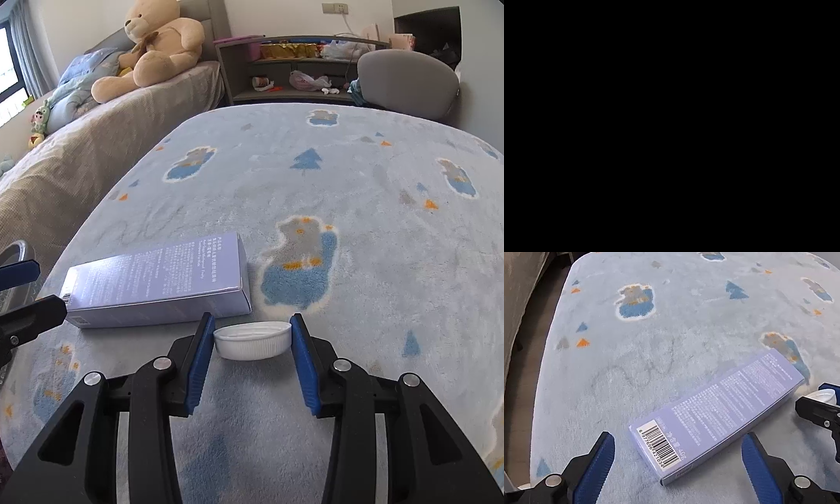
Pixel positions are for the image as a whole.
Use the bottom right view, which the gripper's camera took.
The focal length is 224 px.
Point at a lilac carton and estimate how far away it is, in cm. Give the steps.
Position in the image: (718, 414)
Endpoints: (704, 387), (736, 438)
Span in the image = sqrt((736 - 704)^2 + (438 - 387)^2) = 60 px
Actual span: about 4.4 cm
Distance = focal length * actual span / span in the image = 224 * 4.4 / 60 = 16.4 cm
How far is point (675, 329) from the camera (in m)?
0.252
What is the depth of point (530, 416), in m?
0.645
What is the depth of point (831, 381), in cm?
21.9
